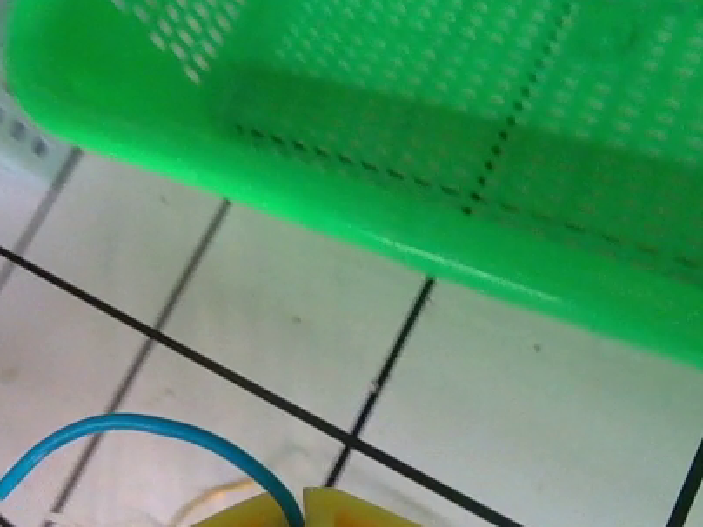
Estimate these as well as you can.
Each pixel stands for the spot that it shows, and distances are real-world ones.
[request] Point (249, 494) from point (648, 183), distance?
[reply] Approx. 17.8 cm.
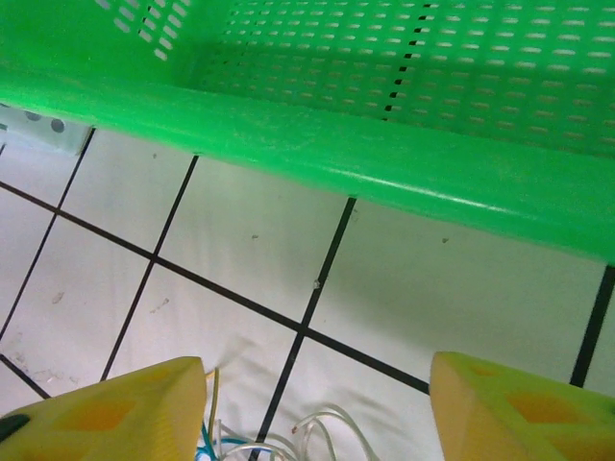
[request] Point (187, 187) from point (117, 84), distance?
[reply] Approx. 11.2 cm.
